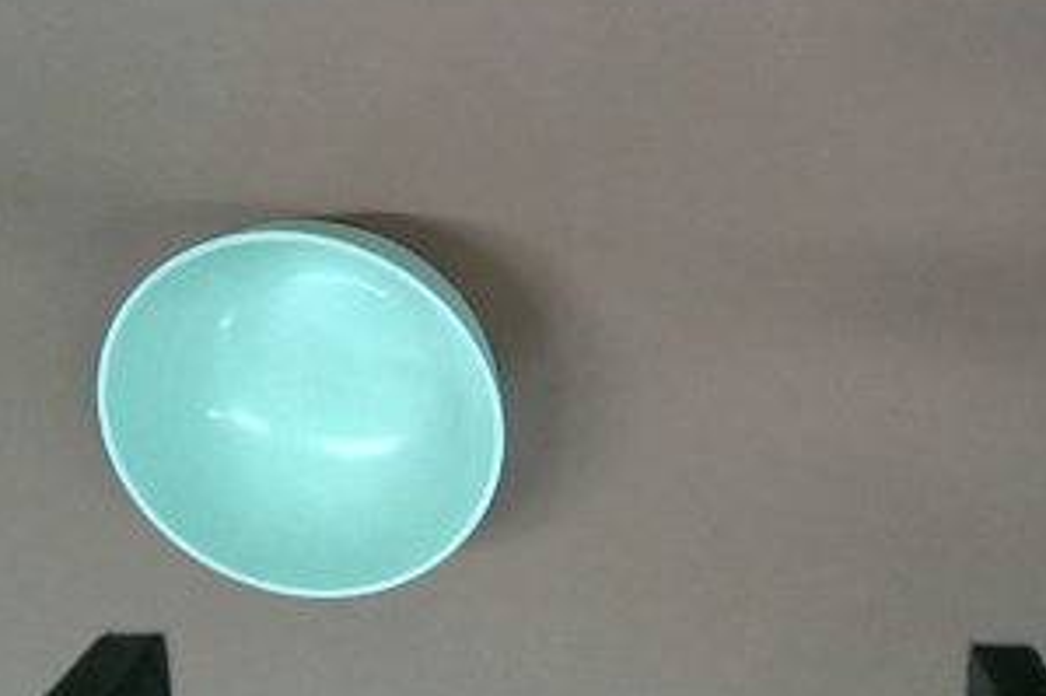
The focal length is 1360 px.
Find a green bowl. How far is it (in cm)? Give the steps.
Position in the image: (299, 382)
Opposite edges: (99, 410), (502, 410)
Apparent size = 502 - 99 = 403 px
True size ≈ 13.4 cm
Distance from the camera = focal length · true size / apparent size = 1360 · 13.4 / 403 = 45.2 cm
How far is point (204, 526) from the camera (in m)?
0.471
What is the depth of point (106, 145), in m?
0.472
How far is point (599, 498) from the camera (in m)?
0.507
